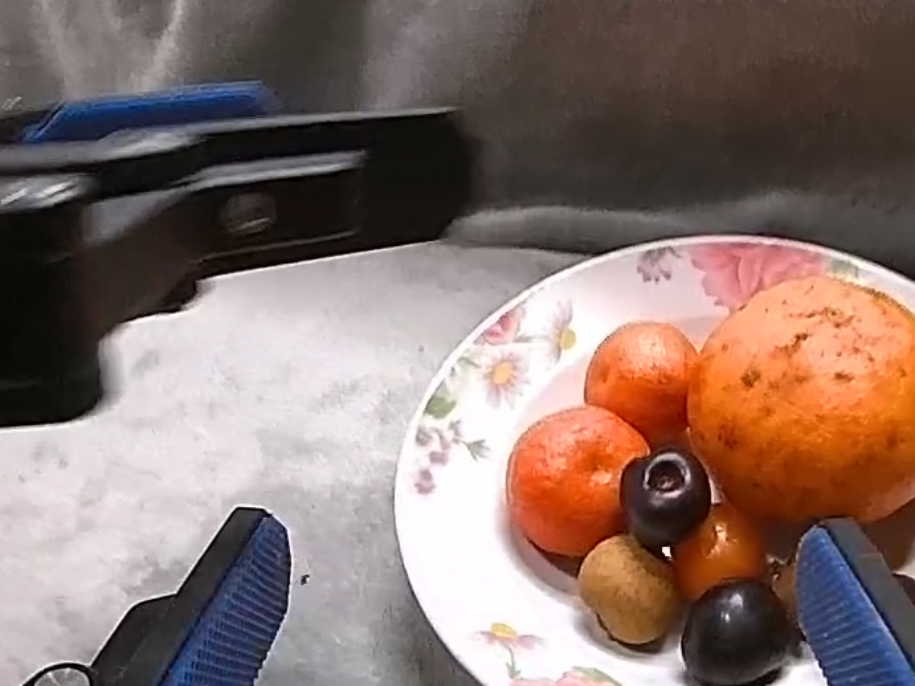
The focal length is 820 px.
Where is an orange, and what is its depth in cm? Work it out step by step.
Pixel: (564, 465)
Endpoints: (549, 552), (592, 407)
Span in the image = sqrt((592 - 549)^2 + (552 - 407)^2) = 151 px
True span ≈ 4.0 cm
Depth = focal length * true span / span in the image = 820 * 4.0 / 151 = 21.7 cm
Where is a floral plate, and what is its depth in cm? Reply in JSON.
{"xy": [505, 608], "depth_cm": 19.5}
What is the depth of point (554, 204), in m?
0.339
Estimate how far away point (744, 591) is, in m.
0.179
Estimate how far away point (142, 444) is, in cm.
28.6
